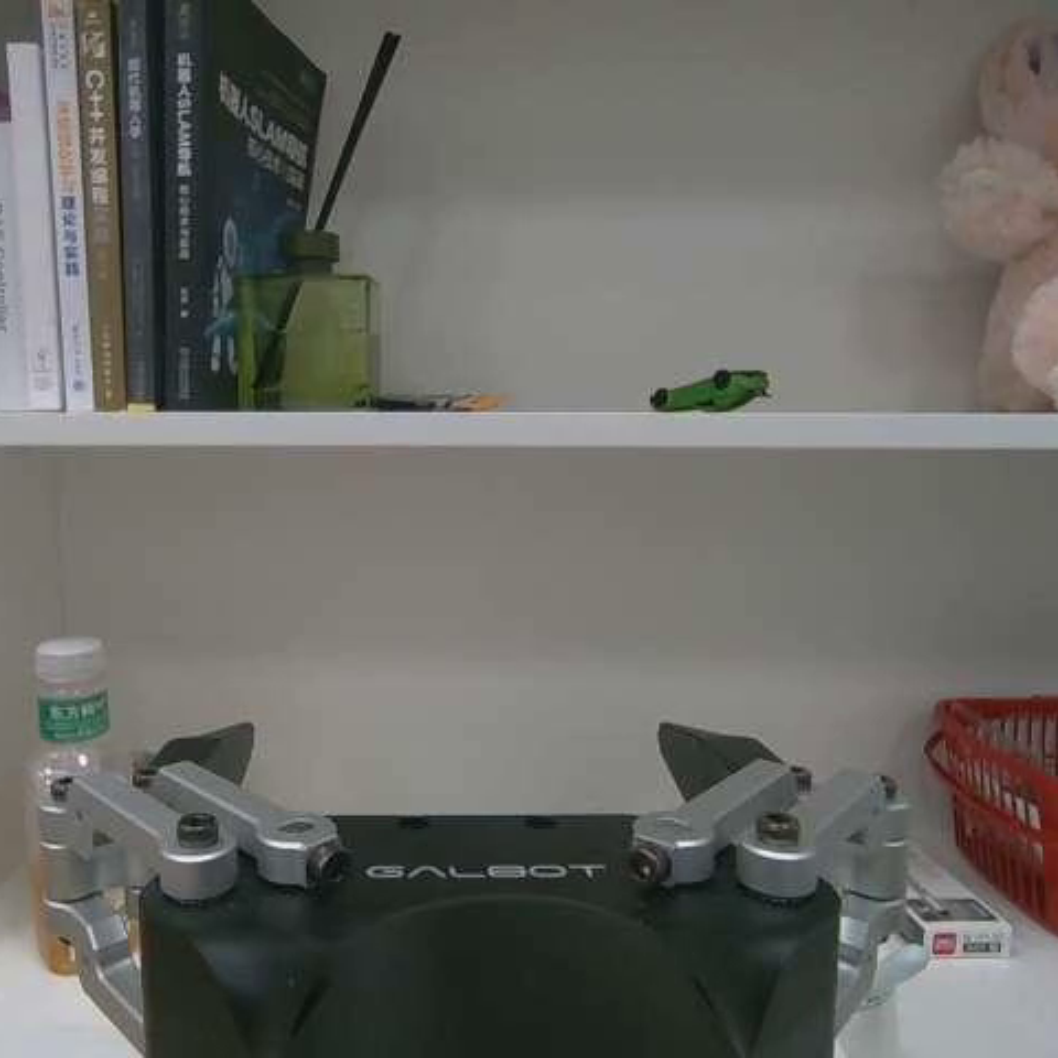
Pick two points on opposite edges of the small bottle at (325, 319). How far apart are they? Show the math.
Real size ≈ 9.2 cm
Edges: (239, 319), (378, 319)
Size in the image = 378 - 239 = 139 px
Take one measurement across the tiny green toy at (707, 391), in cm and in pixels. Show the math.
Real size ≈ 7.6 cm
Edges: (655, 391), (768, 391)
Size in the image = 768 - 655 = 113 px
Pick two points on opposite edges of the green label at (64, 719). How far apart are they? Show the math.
Real size ≈ 4.0 cm
Edges: (38, 721), (106, 716)
Size in the image = √((106 - 38)² + (721 - 716)²) = 68 px
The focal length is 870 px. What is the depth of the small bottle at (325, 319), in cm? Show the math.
Distance from the camera = focal length × real size / size in the image = 870 × 9.2 / 139 = 57.6 cm
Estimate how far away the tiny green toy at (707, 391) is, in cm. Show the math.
Distance from the camera = focal length × real size / size in the image = 870 × 7.6 / 113 = 58.5 cm
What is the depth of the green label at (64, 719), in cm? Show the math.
Distance from the camera = focal length × real size / size in the image = 870 × 4.0 / 68 = 51.2 cm
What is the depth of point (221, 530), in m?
0.73
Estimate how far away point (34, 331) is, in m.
0.52
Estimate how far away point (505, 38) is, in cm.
66.0
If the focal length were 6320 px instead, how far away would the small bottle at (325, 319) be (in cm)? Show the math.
Distance from the camera = focal length × real size / size in the image = 6320 × 9.2 / 139 = 418.3 cm
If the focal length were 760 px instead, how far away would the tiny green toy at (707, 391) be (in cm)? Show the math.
Distance from the camera = focal length × real size / size in the image = 760 × 7.6 / 113 = 51.1 cm
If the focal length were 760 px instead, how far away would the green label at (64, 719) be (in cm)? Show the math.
Distance from the camera = focal length × real size / size in the image = 760 × 4.0 / 68 = 44.7 cm
